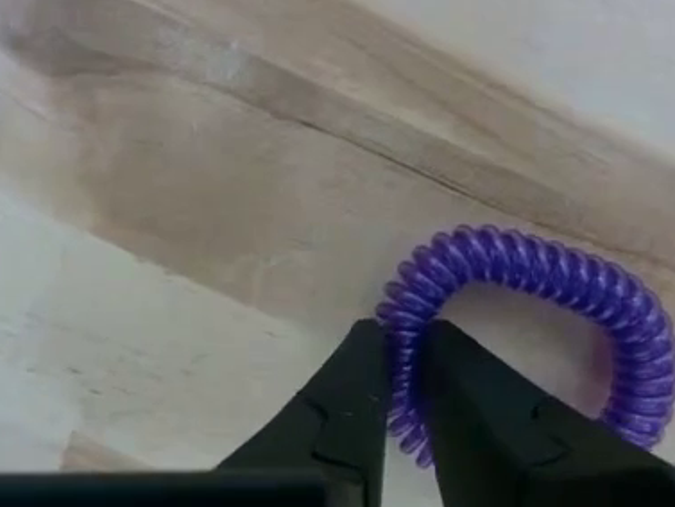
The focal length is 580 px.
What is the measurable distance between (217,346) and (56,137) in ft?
0.168

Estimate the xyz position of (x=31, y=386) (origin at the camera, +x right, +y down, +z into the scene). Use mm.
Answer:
(-67, 29, 130)

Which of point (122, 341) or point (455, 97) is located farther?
point (122, 341)

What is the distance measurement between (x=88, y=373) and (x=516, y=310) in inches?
3.55

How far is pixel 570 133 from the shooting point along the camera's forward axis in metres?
0.100

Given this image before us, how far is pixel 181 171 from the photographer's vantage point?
11.2 cm

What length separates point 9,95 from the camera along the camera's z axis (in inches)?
4.46

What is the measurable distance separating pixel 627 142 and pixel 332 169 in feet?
0.171

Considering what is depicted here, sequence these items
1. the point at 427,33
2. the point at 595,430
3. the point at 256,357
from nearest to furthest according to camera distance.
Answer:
the point at 595,430 → the point at 427,33 → the point at 256,357

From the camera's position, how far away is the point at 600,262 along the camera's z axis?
0.338ft

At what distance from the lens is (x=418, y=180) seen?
0.348 ft

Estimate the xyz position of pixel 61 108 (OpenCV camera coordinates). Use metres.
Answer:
(-0.052, -0.027, 0.112)

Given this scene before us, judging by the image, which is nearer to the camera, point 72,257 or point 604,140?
point 604,140

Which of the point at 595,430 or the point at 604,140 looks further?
the point at 604,140

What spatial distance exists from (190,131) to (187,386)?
0.173 feet

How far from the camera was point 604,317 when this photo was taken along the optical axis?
0.335 ft

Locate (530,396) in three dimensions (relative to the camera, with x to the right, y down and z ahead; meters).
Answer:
(0.025, 0.018, 0.073)

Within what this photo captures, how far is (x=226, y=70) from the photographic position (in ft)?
0.348

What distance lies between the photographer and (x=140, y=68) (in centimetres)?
10.8

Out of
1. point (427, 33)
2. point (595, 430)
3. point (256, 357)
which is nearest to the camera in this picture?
point (595, 430)

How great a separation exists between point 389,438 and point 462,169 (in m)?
0.057

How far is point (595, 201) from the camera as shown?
4.03 inches

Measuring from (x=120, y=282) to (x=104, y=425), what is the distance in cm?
3.4
